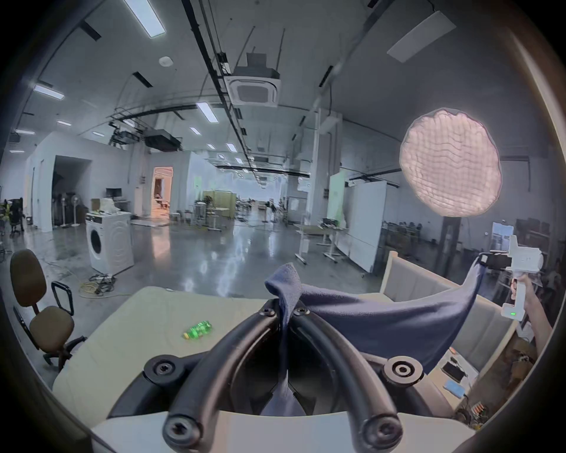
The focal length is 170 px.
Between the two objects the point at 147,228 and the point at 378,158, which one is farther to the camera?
the point at 378,158

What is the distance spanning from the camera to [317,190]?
19.998ft

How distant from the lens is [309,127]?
20.994ft

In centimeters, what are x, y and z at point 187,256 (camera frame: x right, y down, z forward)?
(-190.4, 57.5, 297.8)

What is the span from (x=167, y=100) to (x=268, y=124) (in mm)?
4588

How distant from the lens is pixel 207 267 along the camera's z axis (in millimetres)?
2649

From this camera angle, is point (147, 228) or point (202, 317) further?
point (147, 228)

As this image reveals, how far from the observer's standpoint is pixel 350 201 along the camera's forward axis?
3.991 meters

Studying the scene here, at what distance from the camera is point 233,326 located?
0.807m

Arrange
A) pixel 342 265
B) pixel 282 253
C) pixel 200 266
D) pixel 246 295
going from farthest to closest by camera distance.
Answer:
pixel 282 253 → pixel 342 265 → pixel 200 266 → pixel 246 295

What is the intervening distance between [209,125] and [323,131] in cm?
490.2

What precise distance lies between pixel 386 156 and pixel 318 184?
14.617 feet

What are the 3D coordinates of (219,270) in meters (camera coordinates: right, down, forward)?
(-1.070, 0.725, 2.627)

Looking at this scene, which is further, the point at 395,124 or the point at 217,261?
the point at 395,124

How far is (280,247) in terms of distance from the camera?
172.93 inches

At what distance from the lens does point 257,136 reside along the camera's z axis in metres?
7.553

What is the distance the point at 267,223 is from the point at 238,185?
86.32 inches

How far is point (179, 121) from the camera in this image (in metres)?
5.354

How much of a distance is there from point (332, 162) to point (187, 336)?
666.3 centimetres

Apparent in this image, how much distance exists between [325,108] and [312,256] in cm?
553.8

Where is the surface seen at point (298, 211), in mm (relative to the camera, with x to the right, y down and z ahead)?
(695, -724, 7553)

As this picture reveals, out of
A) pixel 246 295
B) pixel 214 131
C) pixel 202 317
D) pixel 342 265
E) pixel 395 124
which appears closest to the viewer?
pixel 202 317

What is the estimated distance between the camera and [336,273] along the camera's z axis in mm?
2942
